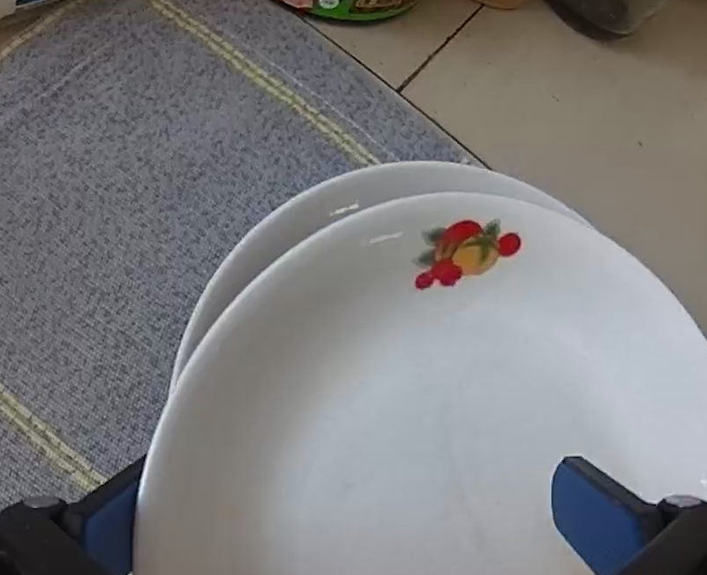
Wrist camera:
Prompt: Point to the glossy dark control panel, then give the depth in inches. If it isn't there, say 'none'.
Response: none

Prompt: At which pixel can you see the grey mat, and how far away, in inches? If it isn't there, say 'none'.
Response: x=21, y=210, 7.6 inches

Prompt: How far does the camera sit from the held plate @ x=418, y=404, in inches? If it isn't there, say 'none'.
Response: 6.5 inches

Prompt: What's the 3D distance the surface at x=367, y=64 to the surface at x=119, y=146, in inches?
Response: 4.2 inches

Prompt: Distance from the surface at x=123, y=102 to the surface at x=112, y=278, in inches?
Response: 2.6 inches

